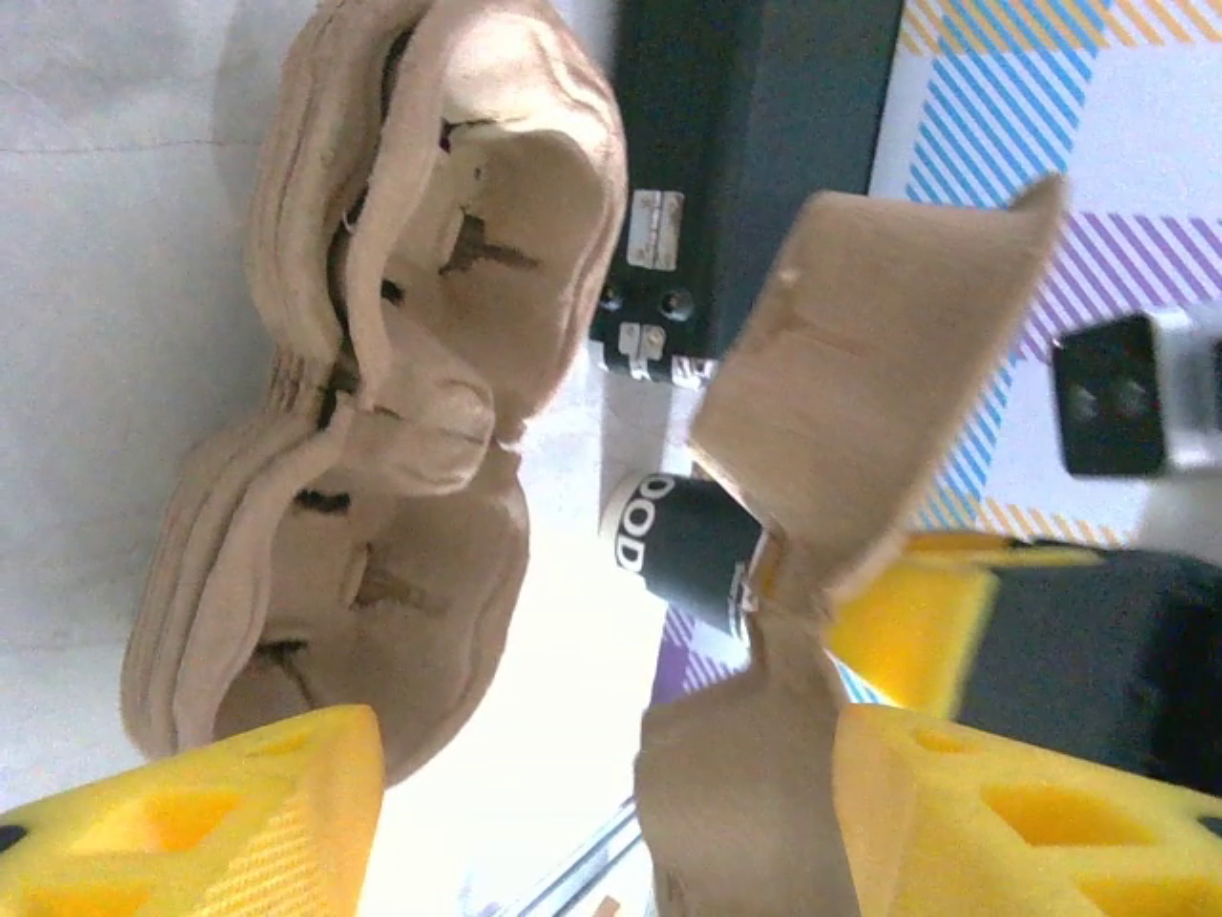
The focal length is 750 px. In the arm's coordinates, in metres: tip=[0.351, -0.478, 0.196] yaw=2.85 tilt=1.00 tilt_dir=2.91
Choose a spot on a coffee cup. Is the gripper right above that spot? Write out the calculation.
Coffee cup: pixel (690, 549)
Spot straight below the gripper: (4, 460)
Gap right in the picture ≈ 0.240 m
Gap up in the picture ≈ -0.121 m
Picture right, in the arm's axes = (cos(yaw), sin(yaw)) = (cos(2.85), sin(2.85)) = (-0.958, 0.287)
Picture up, in the arm's axes = (-sin(yaw), cos(yaw)) = (-0.287, -0.958)
Move = gap right · picture right + gap up · picture up = 0.240 · (-0.958, 0.287) + (-0.121) · (-0.287, -0.958) = (-0.195, 0.185) m
Goal = tip + move = (0.351, -0.478) + (-0.195, 0.185) = (0.156, -0.293) m
Distance to move = √((-0.195)² + 0.185²) = 0.269 m
Lined up (within 0.02 m)? 0.269 ≥ 0.02, so no
